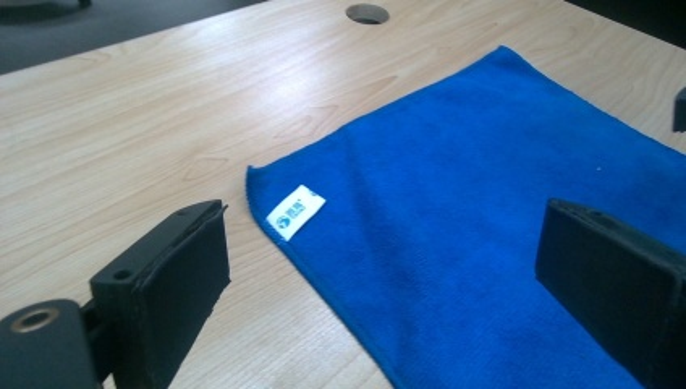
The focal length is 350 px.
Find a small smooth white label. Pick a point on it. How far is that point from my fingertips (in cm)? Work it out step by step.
Where the fingertips would meet: pixel (373, 217), depth ≈ 11.4 cm
Small smooth white label: pixel (295, 211), depth ≈ 21.7 cm
Ahead = object depth - fingertip depth = 21.7 - 11.4 = 10.3 cm
Right of the fingertips ≈ -3.9 cm
Down from the fingertips ≈ 0.3 cm
Total distance = sqrt(ahead^2 + right^2 + down^2) = sqrt(10.3^2 + (-3.9)^2 + 0.3^2) = 11.0 cm
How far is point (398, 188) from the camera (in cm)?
23.4
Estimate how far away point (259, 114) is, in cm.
27.4
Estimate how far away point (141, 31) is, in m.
1.39
